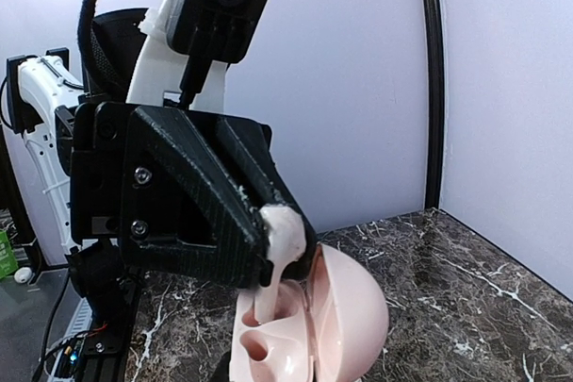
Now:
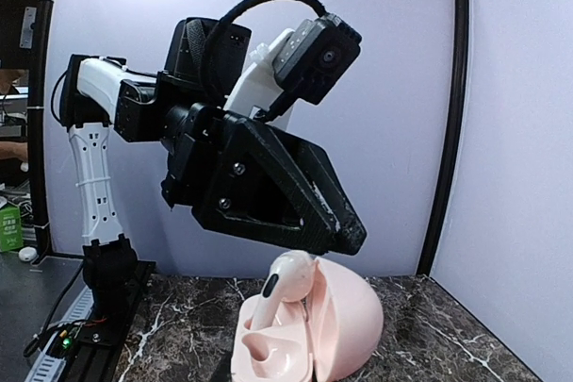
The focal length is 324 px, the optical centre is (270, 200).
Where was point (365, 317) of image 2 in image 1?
on the gripper
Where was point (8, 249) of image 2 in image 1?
[4, 275]
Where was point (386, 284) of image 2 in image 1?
[395, 225]
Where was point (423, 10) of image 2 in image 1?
out of view
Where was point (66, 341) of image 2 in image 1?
[73, 358]
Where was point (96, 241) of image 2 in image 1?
[75, 249]
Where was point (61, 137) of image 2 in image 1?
[26, 148]
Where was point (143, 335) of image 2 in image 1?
[148, 333]
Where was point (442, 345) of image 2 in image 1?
[466, 283]
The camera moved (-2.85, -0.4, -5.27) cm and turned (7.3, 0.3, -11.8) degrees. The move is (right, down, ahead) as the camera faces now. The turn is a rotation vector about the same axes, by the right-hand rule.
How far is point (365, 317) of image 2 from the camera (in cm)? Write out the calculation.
Match in image 1: it moves with the camera, so can't triangulate
Depth: about 7.1 cm
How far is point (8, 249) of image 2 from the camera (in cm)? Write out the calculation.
Match in image 1: (4, 275)
Lens distortion: too large to triangulate
Depth: about 63.4 cm
